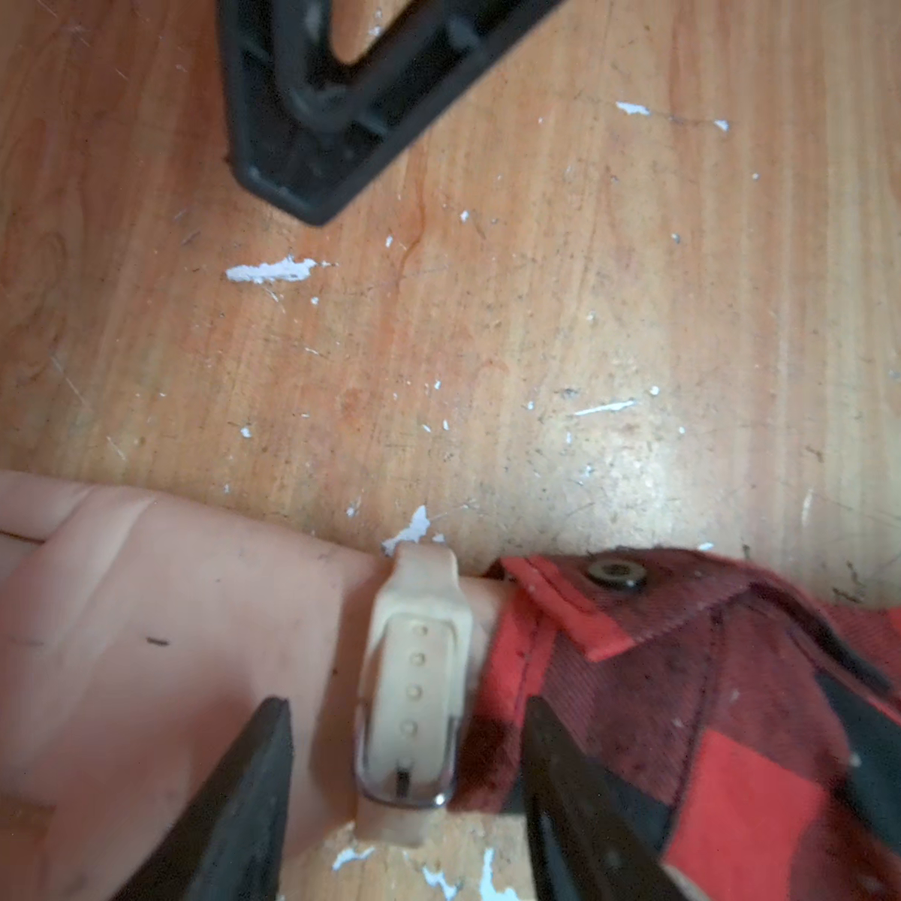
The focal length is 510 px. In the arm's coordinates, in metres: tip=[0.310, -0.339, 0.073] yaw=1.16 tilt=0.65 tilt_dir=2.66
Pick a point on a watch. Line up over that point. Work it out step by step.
Watch: pixel (410, 695)
Spot straight below the gripper: (402, 711)
Error right in the picture ≈ 0.002 m
Error up in the picture ≈ 0.003 m
Picture right, in the arm's axes = (cos(yaw), sin(yaw)) = (cos(1.16), sin(1.16)) = (0.399, 0.917)
Picture up, in the arm's axes = (-sin(yaw), cos(yaw)) = (-0.917, 0.399)
Move = error right × picture right + error up × picture up = 0.002 × (0.399, 0.917) + 0.003 × (-0.917, 0.399) = (-0.002, 0.003) m
New position = tip + move = (0.310, -0.339) + (-0.002, 0.003) = (0.308, -0.336) m
Distance to move = √((-0.002)² + 0.003²) = 0.004 m
Already lined up (within 0.02 m)? 0.004 < 0.02, so yes
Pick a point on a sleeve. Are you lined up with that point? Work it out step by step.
Sleeve: pixel (766, 742)
Spot straight below the gripper: (402, 711)
Error right in the picture ≈ 0.075 m
Error up in the picture ≈ -0.007 m
Picture right, in the arm's axes = (cos(yaw), sin(yaw)) = (cos(1.16), sin(1.16)) = (0.399, 0.917)
Picture up, in the arm's axes = (-sin(yaw), cos(yaw)) = (-0.917, 0.399)
Move = error right × picture right + error up × picture up = 0.075 × (0.399, 0.917) + (-0.007) × (-0.917, 0.399) = (0.036, 0.066) m
New position = tip + move = (0.310, -0.339) + (0.036, 0.066) = (0.346, -0.273) m
Distance to move = √(0.036² + 0.066²) = 0.075 m
Lined up (within 0.02 m)? 0.075 ≥ 0.02, so no
